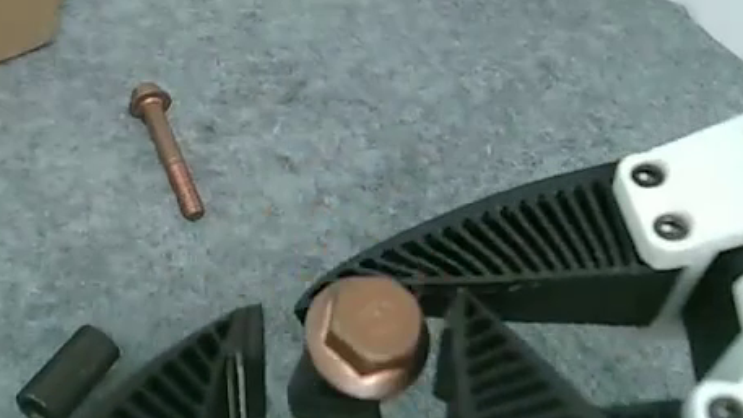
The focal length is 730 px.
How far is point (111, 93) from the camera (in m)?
0.354
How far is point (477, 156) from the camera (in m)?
0.405
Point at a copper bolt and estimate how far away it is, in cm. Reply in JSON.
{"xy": [363, 334], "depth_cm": 12.4}
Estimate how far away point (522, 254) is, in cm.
13.8
